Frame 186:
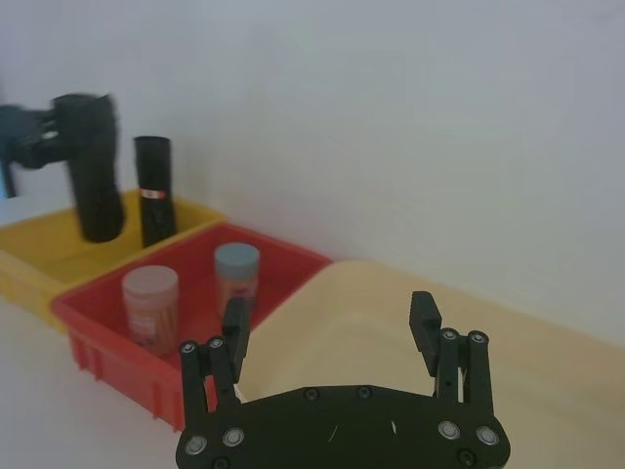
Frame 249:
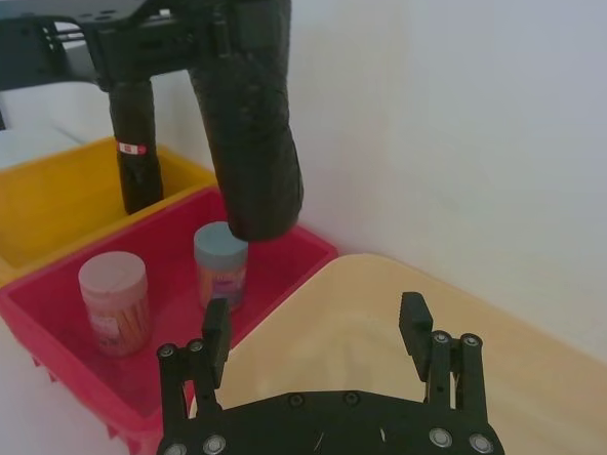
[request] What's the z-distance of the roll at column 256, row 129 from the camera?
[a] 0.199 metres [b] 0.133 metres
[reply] a
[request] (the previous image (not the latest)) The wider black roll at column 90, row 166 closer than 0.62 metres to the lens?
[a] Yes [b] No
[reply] a
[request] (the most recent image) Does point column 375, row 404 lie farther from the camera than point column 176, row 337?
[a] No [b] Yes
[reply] a
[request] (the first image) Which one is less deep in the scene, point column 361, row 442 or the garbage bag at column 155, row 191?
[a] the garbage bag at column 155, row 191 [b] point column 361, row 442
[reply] b
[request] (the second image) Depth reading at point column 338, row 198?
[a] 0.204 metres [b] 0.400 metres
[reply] b
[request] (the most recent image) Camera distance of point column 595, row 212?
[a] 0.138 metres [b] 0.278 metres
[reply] b
